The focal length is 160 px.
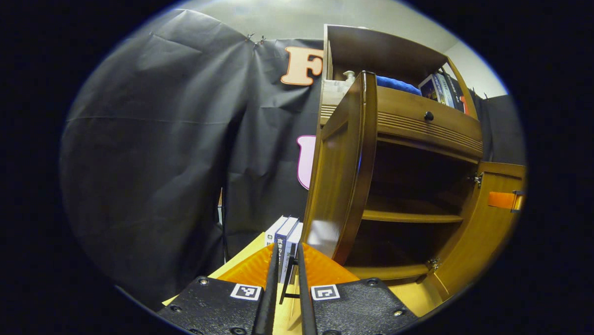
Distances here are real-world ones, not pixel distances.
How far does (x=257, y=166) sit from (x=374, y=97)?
0.64 m

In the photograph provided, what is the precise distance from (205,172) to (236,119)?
0.28 m

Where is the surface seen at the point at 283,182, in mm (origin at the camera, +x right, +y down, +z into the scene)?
(-67, 83, 756)

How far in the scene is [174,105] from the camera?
0.38 m

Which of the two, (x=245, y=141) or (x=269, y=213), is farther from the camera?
(x=269, y=213)

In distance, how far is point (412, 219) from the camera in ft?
1.09

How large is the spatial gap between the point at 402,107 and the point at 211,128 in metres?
0.61

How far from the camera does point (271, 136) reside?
709mm

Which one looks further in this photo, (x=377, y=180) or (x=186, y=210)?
(x=377, y=180)

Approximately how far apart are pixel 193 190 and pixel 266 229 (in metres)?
0.47

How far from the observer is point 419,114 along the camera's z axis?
285mm

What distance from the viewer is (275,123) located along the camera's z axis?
2.323 feet

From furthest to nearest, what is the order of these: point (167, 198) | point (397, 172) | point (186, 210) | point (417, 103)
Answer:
point (397, 172), point (186, 210), point (167, 198), point (417, 103)

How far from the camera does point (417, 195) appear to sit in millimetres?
558

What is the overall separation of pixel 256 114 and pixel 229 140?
0.20 metres

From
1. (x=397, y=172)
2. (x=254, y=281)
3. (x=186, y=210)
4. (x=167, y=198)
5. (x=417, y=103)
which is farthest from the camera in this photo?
(x=397, y=172)

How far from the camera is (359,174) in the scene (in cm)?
12.9

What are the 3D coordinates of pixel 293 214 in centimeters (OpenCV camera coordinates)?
(-1.9, 26.8, 76.6)

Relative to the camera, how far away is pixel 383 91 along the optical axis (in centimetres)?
30.6

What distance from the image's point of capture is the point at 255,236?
2.443 ft

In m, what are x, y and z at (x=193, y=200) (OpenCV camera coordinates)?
(-0.384, 0.139, 0.486)

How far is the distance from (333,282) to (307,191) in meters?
0.68

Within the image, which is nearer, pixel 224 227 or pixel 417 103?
pixel 417 103
